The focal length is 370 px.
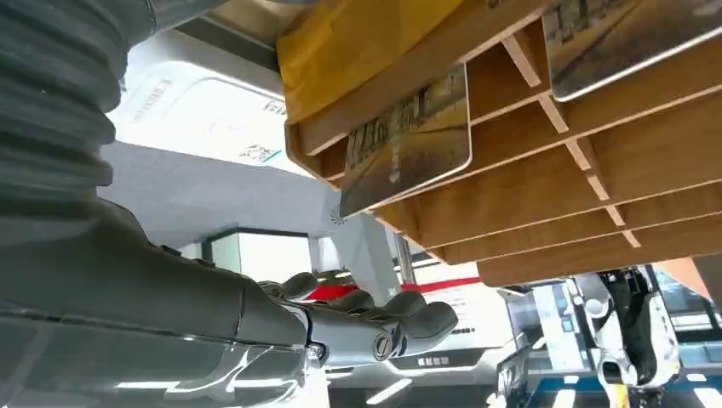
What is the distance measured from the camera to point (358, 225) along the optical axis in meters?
1.488

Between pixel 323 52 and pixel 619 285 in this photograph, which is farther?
pixel 619 285

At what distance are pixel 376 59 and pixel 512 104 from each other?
0.054 m

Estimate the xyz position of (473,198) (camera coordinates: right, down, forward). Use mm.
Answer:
(66, -5, 215)

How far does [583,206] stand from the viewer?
0.174 m

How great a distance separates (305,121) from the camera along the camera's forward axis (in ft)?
0.570

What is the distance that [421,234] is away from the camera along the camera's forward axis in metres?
0.234

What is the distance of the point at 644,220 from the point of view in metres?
0.176

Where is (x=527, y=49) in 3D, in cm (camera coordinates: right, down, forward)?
(5.3, -5.1, 11.7)

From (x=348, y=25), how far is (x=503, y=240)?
0.149m

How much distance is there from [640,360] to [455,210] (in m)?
1.909

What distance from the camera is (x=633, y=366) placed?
153.4 cm

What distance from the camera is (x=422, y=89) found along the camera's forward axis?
128 millimetres

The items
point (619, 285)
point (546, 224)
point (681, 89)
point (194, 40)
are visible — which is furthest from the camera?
point (619, 285)

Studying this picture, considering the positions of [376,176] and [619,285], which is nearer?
[376,176]

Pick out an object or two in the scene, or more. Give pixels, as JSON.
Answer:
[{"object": "card", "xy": [409, 141]}]

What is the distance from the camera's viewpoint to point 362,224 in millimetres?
1484

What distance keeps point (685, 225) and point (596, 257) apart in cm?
4.4
